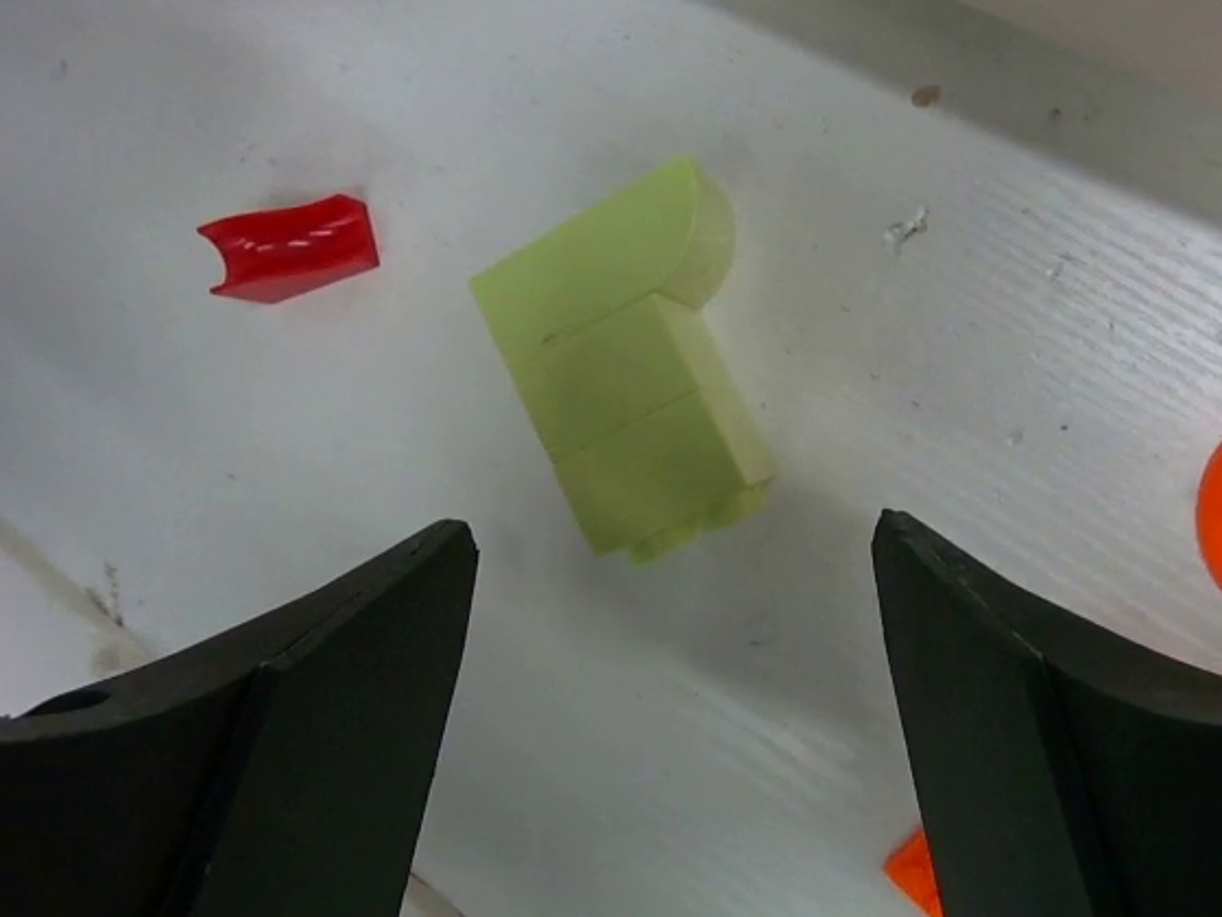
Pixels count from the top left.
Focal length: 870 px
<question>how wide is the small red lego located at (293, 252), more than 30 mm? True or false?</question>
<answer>false</answer>
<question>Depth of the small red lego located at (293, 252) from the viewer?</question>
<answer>193 mm</answer>
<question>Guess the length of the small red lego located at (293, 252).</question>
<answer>33 mm</answer>
